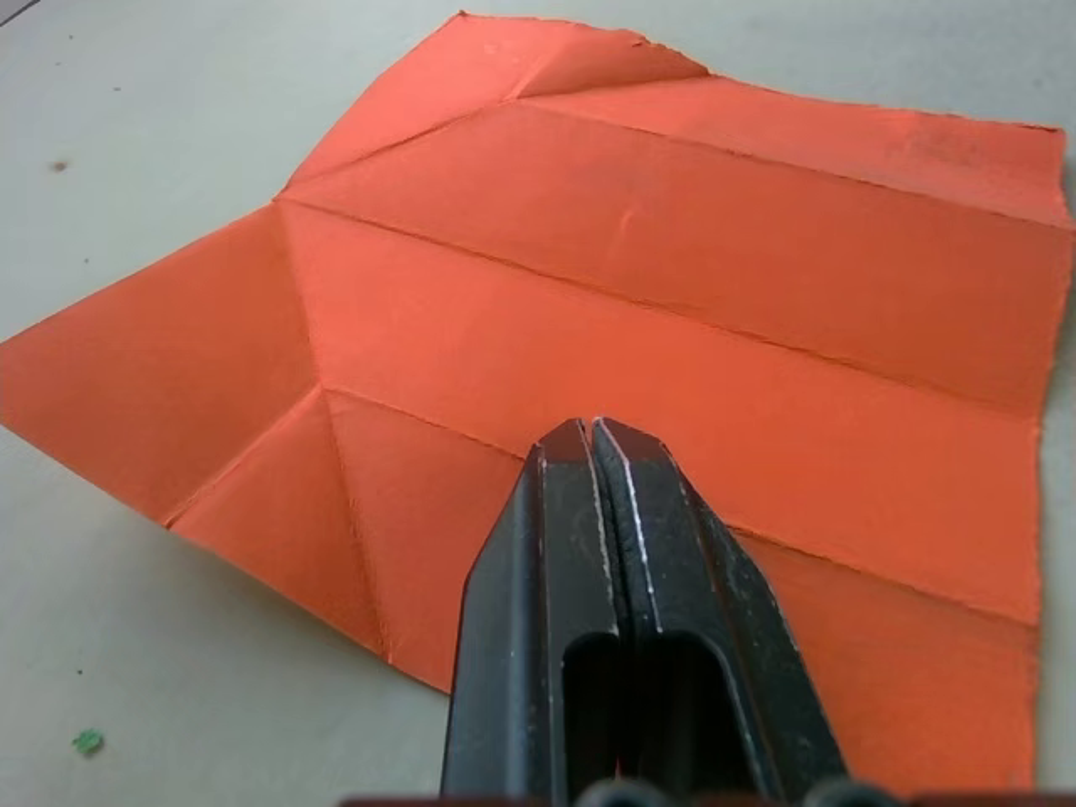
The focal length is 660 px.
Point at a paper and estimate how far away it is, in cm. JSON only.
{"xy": [559, 222], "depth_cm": 12.9}
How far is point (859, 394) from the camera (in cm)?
10.6
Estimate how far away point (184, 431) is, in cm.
10.1
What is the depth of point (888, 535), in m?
0.092
